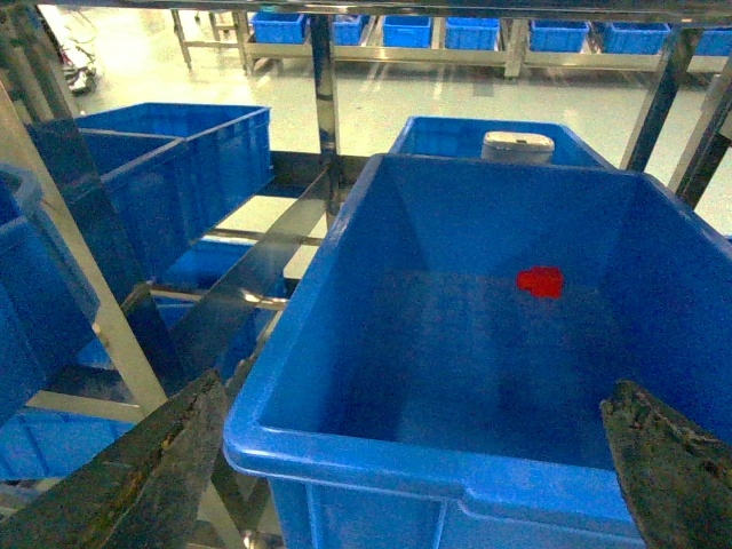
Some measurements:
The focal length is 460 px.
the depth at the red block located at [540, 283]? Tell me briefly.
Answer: Maybe 63.3 cm.
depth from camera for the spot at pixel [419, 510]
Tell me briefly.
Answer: It's roughly 22.2 cm from the lens.
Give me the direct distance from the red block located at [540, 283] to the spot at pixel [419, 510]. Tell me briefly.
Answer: I'd say 47.4 cm.
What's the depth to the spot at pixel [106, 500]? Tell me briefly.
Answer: Estimated at 6.3 cm.
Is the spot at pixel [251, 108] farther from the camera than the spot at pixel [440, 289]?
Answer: yes
